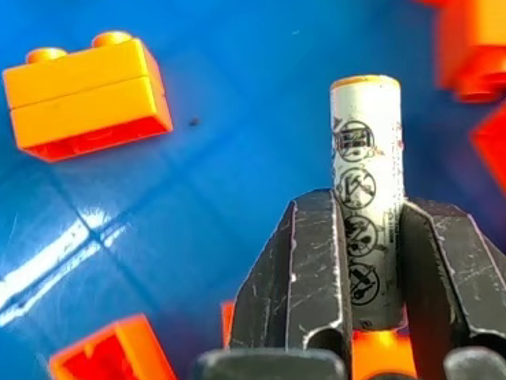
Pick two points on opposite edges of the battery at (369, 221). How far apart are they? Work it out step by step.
True size ≈ 4.8 cm
Edges: (364, 75), (373, 329)
Size in the image = √((373 - 364)² + (329 - 75)²) = 254 px
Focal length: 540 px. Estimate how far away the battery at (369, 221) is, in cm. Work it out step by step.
Distance = focal length · true size / size in the image = 540 · 4.8 / 254 = 10.2 cm
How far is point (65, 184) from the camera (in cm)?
14.3
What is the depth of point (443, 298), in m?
0.073
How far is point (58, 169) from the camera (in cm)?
14.3
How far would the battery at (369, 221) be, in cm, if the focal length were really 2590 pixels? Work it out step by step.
Distance = focal length · true size / size in the image = 2590 · 4.8 / 254 = 48.9 cm
